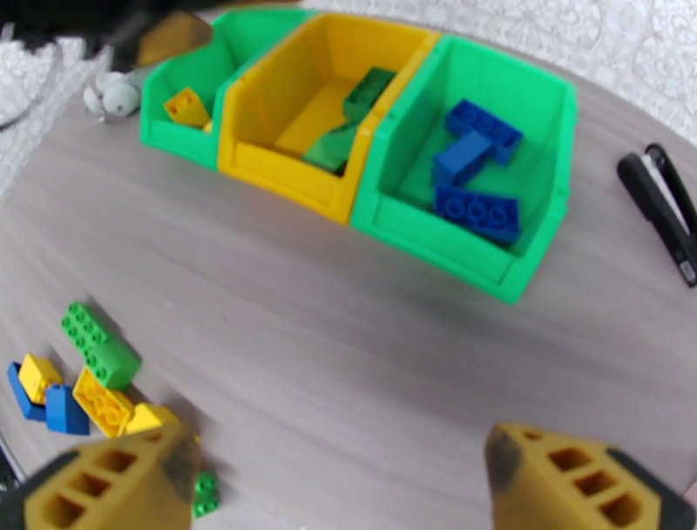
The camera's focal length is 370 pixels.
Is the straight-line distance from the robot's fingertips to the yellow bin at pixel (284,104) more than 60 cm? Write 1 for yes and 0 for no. 0
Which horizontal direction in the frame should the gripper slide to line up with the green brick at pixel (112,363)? Left
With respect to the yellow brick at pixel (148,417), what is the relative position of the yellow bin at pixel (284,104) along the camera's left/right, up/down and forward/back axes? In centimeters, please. Right: 7.9 cm, up: 24.4 cm and forward: 9.2 cm
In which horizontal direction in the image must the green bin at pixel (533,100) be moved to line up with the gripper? Left
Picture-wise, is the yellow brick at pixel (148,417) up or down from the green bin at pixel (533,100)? Down
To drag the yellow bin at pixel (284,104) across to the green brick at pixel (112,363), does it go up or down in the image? Down
